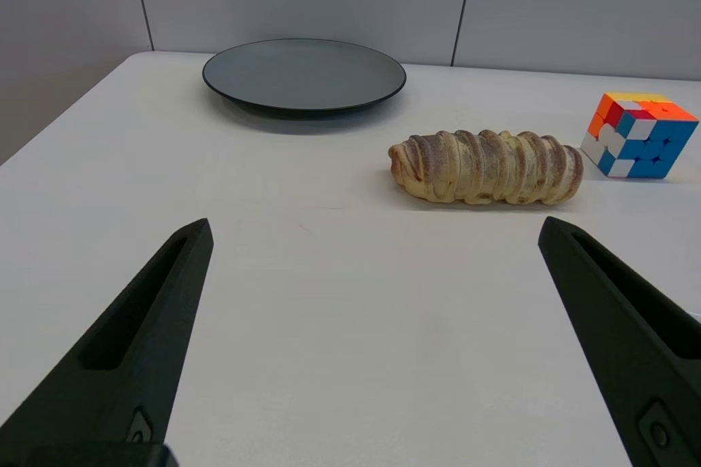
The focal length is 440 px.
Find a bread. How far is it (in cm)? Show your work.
Position in the image: (486, 166)
Opposite edges: (390, 167), (584, 167)
Size in the image = 584 - 390 = 194 px
Actual size ~ 14.5 cm
Distance from the camera = focal length * actual size / size in the image = 440 * 14.5 / 194 = 32.9 cm
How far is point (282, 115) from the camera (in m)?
0.452
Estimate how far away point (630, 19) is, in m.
0.560
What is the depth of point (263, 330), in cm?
24.3
